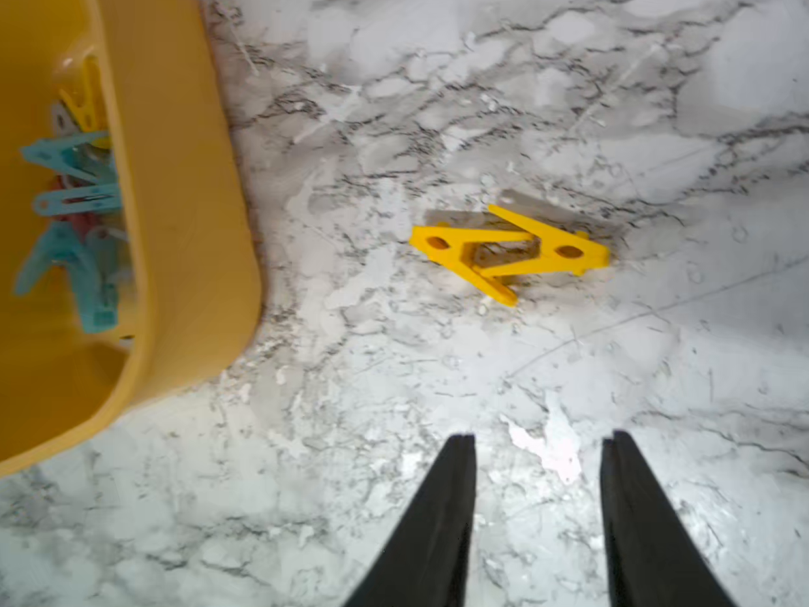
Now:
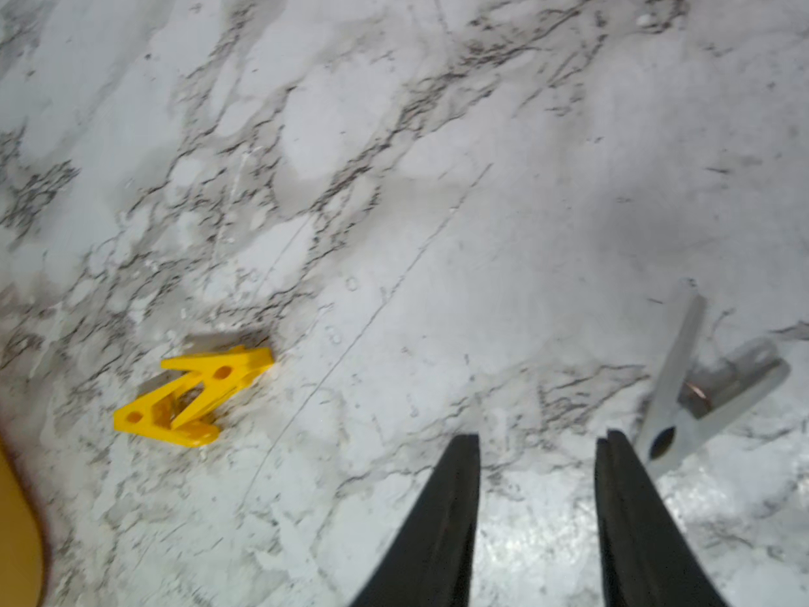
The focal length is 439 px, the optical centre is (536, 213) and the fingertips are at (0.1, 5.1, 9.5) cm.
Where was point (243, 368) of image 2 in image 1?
[595, 259]
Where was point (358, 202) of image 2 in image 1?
[784, 159]
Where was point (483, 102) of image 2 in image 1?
out of view
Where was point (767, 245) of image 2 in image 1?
out of view
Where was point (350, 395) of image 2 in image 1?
[689, 338]
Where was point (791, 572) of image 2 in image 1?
out of view
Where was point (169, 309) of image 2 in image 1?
[494, 154]
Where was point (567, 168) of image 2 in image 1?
out of view
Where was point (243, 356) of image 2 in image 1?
[598, 247]
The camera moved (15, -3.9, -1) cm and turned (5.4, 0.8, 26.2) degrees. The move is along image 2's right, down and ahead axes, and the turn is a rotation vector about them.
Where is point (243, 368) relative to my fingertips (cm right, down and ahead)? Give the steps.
In image 1: (595, 259)
Lens distortion: small
Without the rotation = (595, 259) rotated by (-5.4, -0.8, -26.2) degrees = (613, 270)
Shift in x = 613 - 243 = 370 px
Pixels from centre = 613 - 536 = 77 px
Depth = (focal length * move right - pixels from centre * move ahead) / shift = (439 * 15 - 77 * (-1)) / 370 = (6585 - (-77)) / 370 = 6662 / 370 = 18.0 cm
Right of the camera: about -12.1 cm
Down from the camera: about 6.0 cm
From the fingertips = (right, down, depth) - fingertips = (-12.1, 6.0, 18.0) - (0.1, 5.1, 9.5) = (-12.2, 0.9, 8.5) cm
Between the fingers? no
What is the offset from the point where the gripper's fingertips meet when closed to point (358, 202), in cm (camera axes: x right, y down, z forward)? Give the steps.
In image 1: (784, 159)
Lens distortion: small
Without the rotation = (784, 159) rotated by (-5.4, -0.8, -26.2) degrees = (733, 100)
Shift in x = 733 - 358 = 375 px
Pixels from centre = 733 - 536 = 197 px
Depth = (focal length * move right - pixels from centre * move ahead) / shift = (439 * 15 - 197 * (-1)) / 375 = (6585 - (-197)) / 375 = 6782 / 375 = 18.1 cm
Right of the camera = (x - centre x) * depth / focal length = (358 - 536) * 18.1 / 439 = -7.3 cm
Down from the camera = (y - centre y) * depth / focal length = (202 - 213) * 18.1 / 439 = -0.5 cm
From the fingertips = (right, down, depth) - fingertips = (-7.3, -0.5, 18.1) - (0.1, 5.1, 9.5) = (-7.4, -5.6, 8.6) cm
Between the fingers? no
